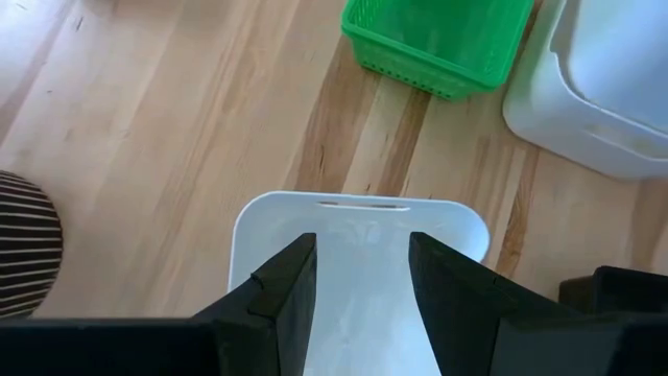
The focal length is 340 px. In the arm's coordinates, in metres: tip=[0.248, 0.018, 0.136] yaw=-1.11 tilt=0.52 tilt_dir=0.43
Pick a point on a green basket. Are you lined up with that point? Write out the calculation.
Green basket: at (439, 43)
Going straight down, the gripper lands at: (346, 250)
Gap right in the picture ~ 0.079 m
Gap up in the picture ~ 0.173 m
Picture right, in the arm's axes = (cos(yaw), sin(yaw)) = (cos(-1.11), sin(-1.11)) = (0.445, -0.896)
Picture up, in the arm's axes = (-sin(yaw), cos(yaw)) = (0.896, 0.445)
Move = gap right * picture right + gap up * picture up = 0.079 * (0.445, -0.896) + 0.173 * (0.896, 0.445) = (0.190, 0.006) m
New position = tip + move = (0.248, 0.018) + (0.190, 0.006) = (0.438, 0.024) m
Distance to move = sqrt(0.190**2 + 0.006**2) = 0.190 m
Lined up (within 0.02 m)? 0.190 >= 0.02, so no
